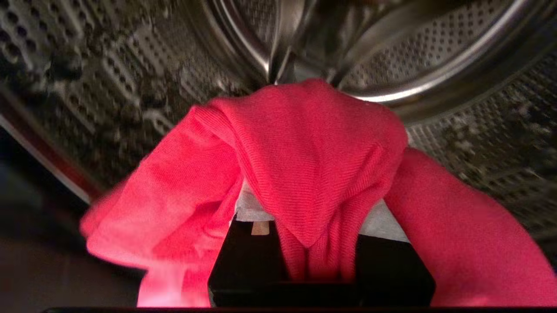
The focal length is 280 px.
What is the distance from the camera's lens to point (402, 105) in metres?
0.530

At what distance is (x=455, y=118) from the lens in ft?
1.532

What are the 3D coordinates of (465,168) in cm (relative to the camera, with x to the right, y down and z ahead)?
(26.6, 1.7, 40.5)

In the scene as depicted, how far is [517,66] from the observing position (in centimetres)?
42.8

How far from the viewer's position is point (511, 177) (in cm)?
35.6

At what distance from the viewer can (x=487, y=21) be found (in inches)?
17.16

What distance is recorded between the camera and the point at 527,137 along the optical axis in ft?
1.218

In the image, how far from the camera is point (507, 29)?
430mm

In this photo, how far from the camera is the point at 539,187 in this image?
324 mm

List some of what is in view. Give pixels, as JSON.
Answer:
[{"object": "pink garment", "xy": [304, 152]}]
